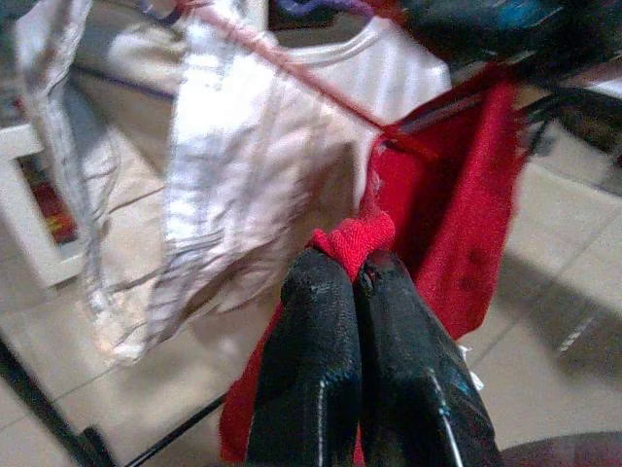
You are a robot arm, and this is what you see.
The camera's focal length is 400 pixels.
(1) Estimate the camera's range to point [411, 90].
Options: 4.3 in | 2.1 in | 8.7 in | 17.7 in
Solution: 17.7 in
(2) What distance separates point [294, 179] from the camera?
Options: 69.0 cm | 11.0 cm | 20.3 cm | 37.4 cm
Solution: 37.4 cm
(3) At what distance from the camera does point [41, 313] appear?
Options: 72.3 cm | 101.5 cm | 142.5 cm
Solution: 101.5 cm
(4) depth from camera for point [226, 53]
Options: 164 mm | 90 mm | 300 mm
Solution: 300 mm
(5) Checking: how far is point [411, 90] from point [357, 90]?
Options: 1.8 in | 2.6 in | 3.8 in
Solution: 2.6 in
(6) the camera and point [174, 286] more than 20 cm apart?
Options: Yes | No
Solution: Yes
